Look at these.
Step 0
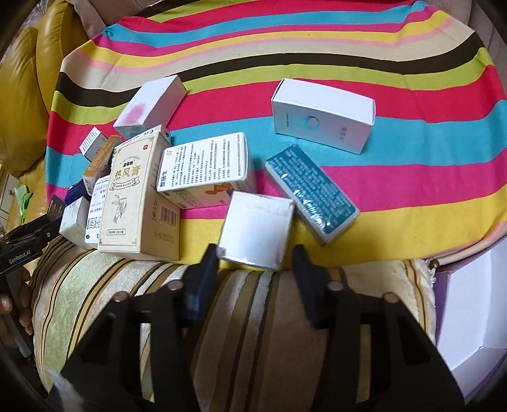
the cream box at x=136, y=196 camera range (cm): 11.5
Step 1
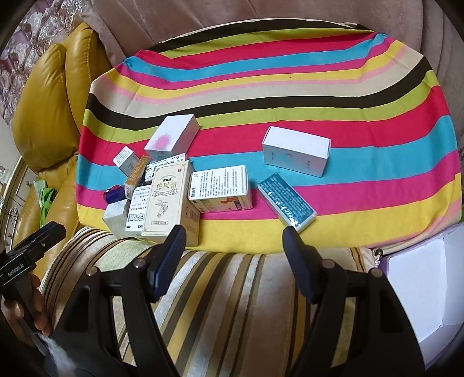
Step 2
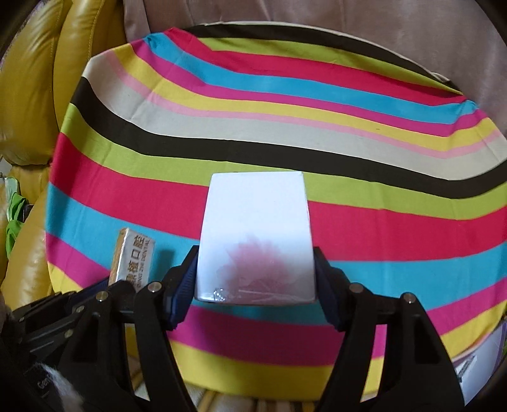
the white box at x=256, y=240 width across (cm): 6.1
